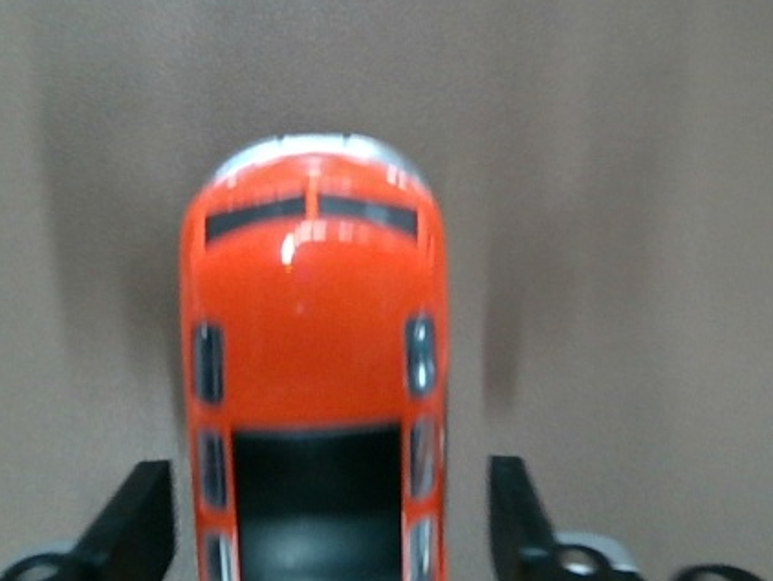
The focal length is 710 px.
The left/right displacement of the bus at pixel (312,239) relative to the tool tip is 0.1 cm left.
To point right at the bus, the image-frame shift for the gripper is up.
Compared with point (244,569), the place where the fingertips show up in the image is higher.
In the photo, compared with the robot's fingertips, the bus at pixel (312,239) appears higher.
